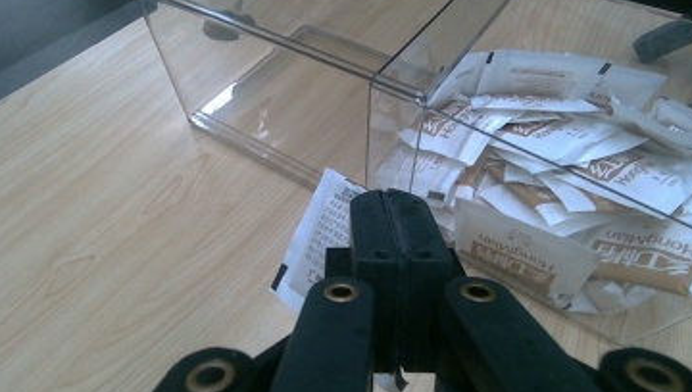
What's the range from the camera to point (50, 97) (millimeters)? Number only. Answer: 334
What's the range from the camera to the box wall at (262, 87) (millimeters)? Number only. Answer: 228
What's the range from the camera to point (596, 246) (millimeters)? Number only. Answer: 208
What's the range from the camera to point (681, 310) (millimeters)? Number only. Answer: 178
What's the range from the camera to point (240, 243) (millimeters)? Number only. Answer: 254
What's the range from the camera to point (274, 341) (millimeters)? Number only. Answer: 218
